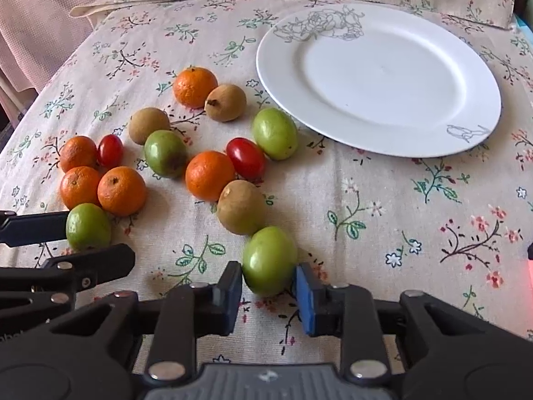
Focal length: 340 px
Input: What would you say the width of the brown fruit at column 242, row 207 is?
Output: 27 millimetres
Input: what is distance of the brown fruit at column 242, row 207 to the camera
Output: 177 millimetres
Input: How far is the white plate at column 376, row 78 from where the picture was taken?
Output: 255 millimetres
Input: Measure the brown fruit at column 242, row 207 to the white plate at column 376, row 78, straight line.
Output: 161 millimetres
